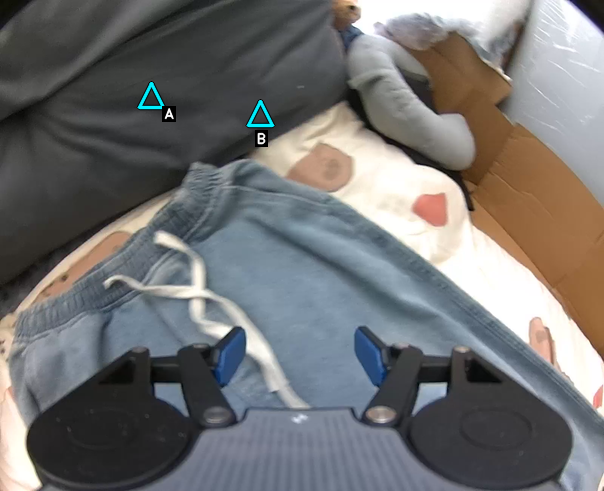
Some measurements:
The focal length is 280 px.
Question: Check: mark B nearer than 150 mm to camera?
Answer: no

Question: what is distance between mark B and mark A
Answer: It's about 159 mm.

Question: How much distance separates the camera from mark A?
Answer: About 256 mm from the camera.

